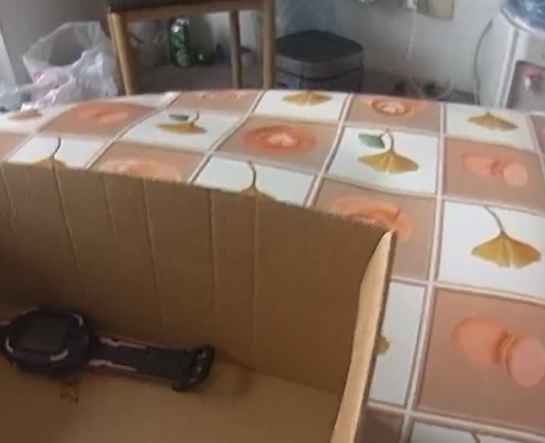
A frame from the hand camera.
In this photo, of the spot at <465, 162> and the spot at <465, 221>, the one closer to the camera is the spot at <465, 221>.
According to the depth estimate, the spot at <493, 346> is 276 mm from the camera.
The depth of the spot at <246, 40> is 1653 mm.
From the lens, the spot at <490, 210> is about 375 mm away.
